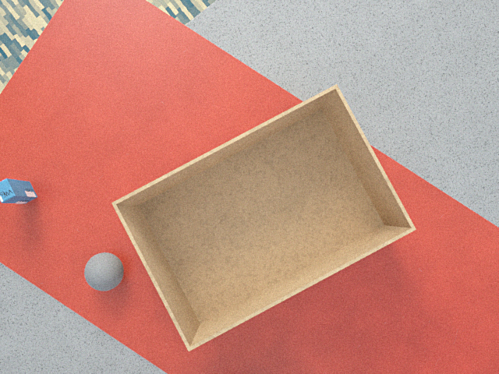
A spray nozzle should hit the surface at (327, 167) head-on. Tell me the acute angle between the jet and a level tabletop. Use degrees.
90 degrees
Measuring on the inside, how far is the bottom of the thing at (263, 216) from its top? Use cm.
9 centimeters
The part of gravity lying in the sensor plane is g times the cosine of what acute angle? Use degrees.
87 degrees
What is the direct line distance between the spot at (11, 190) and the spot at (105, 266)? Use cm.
12 centimeters
